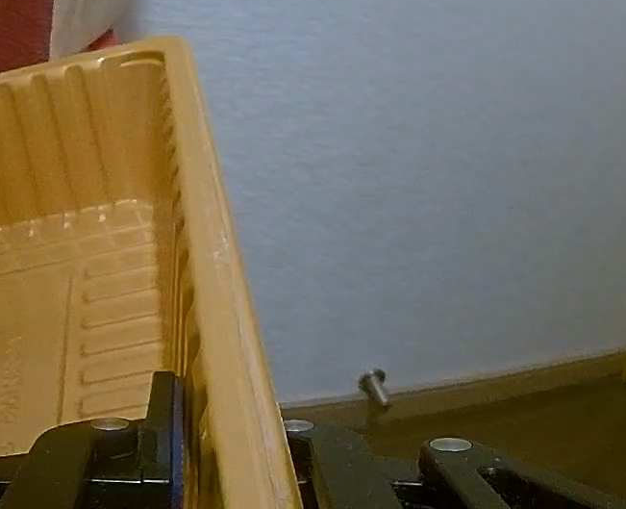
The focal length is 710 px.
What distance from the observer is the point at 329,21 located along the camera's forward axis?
0.790 m

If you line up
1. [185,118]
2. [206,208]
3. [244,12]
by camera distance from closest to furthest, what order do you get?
[206,208] → [185,118] → [244,12]

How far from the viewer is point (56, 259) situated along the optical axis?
0.897 ft

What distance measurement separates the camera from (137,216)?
29.1 cm

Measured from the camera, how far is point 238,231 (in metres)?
0.925

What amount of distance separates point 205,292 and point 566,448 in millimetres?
1311

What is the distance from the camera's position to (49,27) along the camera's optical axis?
404mm

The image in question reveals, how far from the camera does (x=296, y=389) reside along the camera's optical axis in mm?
1147

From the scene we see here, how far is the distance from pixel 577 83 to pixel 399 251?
1.173ft

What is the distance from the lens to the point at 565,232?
3.736ft

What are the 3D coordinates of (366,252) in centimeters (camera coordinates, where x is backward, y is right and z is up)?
(-101.8, 7.6, 0.2)

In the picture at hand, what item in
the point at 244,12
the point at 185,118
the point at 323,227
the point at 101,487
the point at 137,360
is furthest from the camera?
the point at 323,227

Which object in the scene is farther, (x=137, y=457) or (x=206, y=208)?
(x=206, y=208)

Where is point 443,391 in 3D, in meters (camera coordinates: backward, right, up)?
(-1.272, 0.240, -0.245)

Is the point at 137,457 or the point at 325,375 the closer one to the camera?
the point at 137,457

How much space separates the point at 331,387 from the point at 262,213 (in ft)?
1.260

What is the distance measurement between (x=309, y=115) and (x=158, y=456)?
787 mm

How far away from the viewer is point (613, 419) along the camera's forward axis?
4.452ft

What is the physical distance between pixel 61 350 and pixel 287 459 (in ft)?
0.508

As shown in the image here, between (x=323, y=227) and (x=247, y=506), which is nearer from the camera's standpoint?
(x=247, y=506)

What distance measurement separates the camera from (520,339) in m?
1.268

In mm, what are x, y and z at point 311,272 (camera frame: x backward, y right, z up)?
(-1005, -2, -25)
